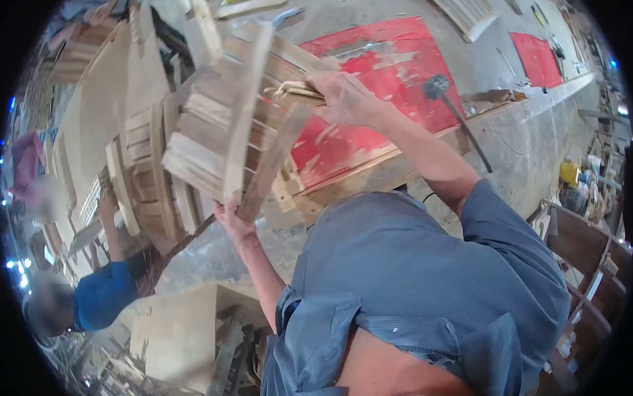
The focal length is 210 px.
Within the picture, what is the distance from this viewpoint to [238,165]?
42.0cm

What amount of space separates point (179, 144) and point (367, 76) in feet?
1.780

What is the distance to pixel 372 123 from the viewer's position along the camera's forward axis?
295 mm

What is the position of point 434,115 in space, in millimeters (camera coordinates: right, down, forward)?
(389, -273, 571)

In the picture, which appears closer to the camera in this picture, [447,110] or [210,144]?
[210,144]

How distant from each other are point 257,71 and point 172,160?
28.0 centimetres

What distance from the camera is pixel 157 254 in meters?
0.844

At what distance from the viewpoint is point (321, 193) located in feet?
1.933

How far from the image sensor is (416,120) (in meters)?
0.582

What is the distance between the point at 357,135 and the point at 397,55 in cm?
30.8

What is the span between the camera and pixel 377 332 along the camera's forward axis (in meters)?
0.165

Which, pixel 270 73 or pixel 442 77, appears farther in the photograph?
pixel 442 77

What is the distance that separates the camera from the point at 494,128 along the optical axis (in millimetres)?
530

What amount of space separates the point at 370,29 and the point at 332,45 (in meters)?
0.155

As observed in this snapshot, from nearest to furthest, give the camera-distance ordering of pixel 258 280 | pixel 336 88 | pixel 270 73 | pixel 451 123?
pixel 336 88 → pixel 270 73 → pixel 258 280 → pixel 451 123

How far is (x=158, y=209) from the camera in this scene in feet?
1.784

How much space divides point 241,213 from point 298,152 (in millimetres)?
260

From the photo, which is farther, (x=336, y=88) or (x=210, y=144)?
(x=210, y=144)

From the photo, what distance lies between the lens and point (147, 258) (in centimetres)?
74.8

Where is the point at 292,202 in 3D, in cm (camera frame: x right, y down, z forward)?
(-7.2, 1.4, 61.7)

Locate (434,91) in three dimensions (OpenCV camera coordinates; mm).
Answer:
(350, -314, 489)

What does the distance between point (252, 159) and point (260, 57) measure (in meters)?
0.237

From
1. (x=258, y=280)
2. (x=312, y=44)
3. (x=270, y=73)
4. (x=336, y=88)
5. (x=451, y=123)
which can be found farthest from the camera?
(x=451, y=123)
